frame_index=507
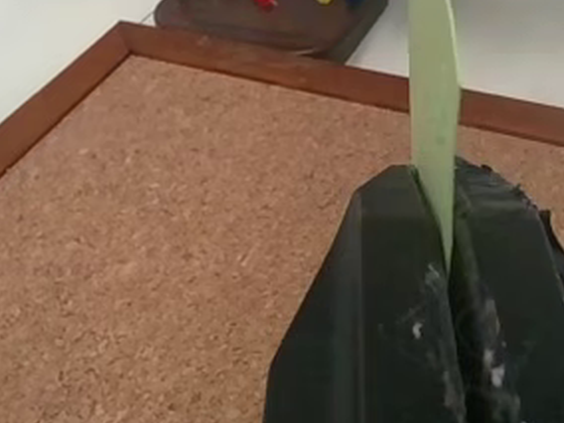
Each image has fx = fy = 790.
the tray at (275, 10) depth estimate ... 330mm.
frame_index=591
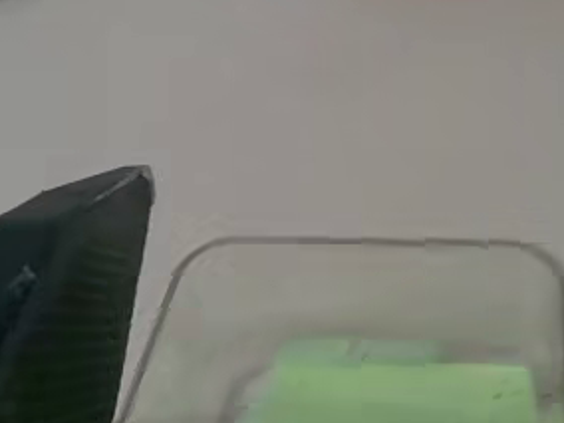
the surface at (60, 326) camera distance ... 73mm.
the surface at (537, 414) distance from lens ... 202mm.
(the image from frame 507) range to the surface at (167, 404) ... 198mm.
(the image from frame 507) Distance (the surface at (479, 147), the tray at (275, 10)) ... 121mm.
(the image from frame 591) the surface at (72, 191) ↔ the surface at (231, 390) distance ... 155mm.
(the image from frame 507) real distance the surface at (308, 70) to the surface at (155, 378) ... 134mm.
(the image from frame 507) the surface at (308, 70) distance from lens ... 290mm.
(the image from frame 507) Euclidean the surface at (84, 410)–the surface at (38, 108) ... 130mm.
